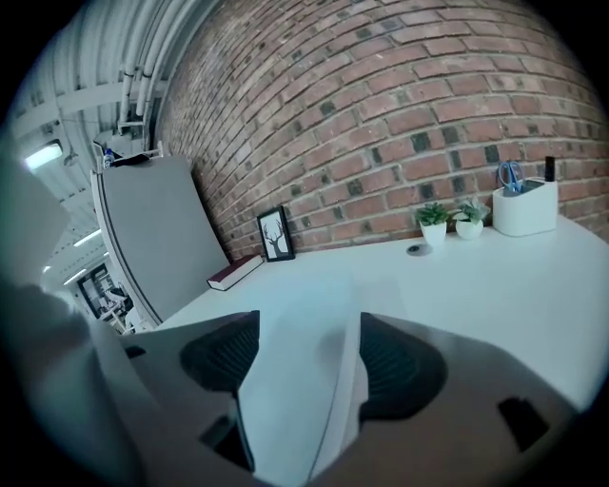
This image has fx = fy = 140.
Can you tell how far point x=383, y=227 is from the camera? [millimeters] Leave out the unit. 375
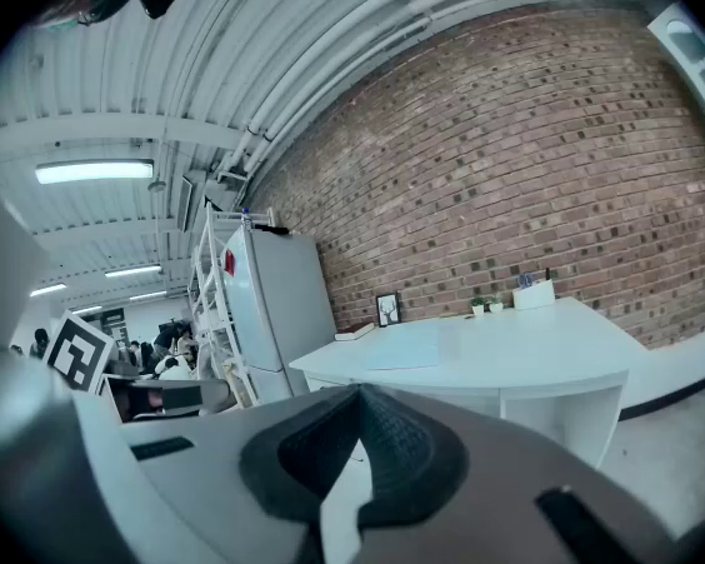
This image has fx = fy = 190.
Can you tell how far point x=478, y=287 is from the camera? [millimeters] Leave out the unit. 835
